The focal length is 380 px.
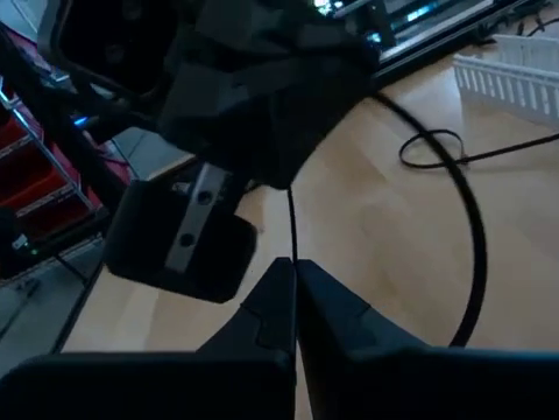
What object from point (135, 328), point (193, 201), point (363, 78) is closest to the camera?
point (363, 78)

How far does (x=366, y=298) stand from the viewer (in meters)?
0.269

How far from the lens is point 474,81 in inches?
15.87

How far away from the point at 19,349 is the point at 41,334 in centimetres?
14.5

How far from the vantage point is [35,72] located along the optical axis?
516 mm

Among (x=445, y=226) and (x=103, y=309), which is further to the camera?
(x=103, y=309)

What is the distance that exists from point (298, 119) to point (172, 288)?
0.093 m

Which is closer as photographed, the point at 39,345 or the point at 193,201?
the point at 193,201

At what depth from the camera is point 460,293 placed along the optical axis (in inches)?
9.54

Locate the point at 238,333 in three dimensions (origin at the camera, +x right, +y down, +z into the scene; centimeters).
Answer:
(-0.7, 2.1, 6.4)

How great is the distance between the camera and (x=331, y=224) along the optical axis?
0.355 metres

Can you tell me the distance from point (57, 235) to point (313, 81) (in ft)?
2.301

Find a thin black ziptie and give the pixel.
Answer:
[292,229]

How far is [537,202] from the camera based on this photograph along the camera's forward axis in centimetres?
27.5

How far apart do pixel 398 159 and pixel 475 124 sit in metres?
0.078

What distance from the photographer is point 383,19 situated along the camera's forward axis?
2.158 meters

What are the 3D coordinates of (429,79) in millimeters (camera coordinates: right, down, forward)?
(199, -173, 518)

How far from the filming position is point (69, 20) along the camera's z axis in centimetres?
13.7
